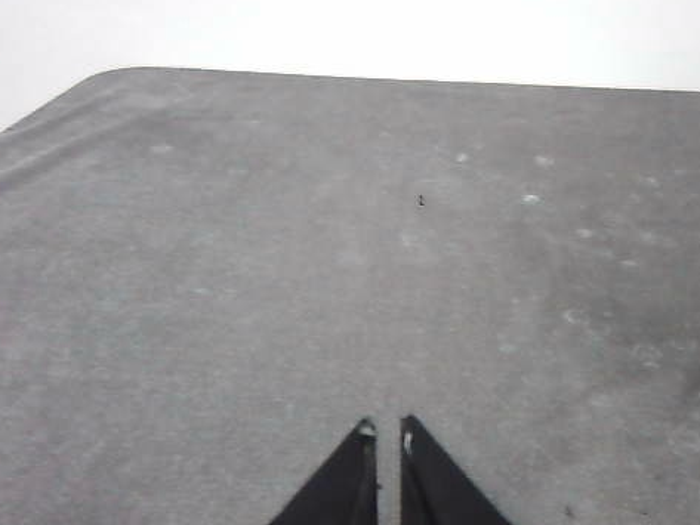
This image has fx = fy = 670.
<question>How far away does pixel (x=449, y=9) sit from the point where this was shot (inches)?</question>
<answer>26.2 inches.</answer>
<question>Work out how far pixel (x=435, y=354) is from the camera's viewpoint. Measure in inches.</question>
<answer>12.7 inches.</answer>
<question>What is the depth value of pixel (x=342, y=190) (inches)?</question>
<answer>18.9 inches.</answer>
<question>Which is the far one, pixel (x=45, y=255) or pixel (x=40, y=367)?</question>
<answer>Pixel (x=45, y=255).</answer>
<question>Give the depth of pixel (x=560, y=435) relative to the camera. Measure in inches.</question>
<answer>10.9 inches.</answer>
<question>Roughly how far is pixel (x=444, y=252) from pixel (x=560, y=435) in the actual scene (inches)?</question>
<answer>6.0 inches.</answer>
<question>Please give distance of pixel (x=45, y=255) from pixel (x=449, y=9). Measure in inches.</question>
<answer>17.7 inches.</answer>
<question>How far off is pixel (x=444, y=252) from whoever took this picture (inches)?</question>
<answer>15.9 inches.</answer>
